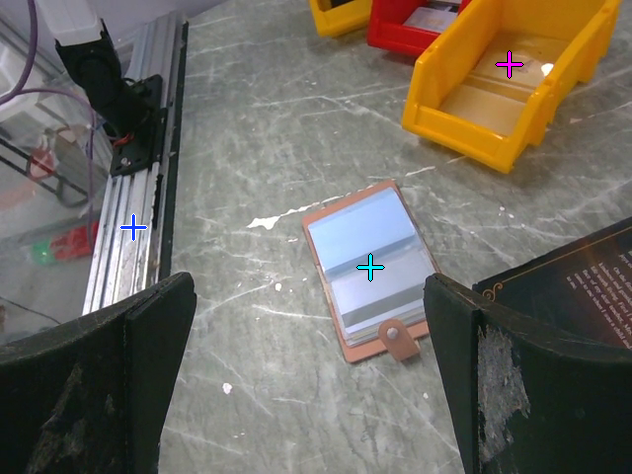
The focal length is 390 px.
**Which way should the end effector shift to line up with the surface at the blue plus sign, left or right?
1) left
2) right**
1)

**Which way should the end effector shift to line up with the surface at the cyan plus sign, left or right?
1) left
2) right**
2)

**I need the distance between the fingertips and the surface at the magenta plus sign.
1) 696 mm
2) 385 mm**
2)

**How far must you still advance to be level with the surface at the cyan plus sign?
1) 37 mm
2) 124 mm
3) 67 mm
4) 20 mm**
2)

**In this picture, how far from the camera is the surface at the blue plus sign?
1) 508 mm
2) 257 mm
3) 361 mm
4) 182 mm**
1)

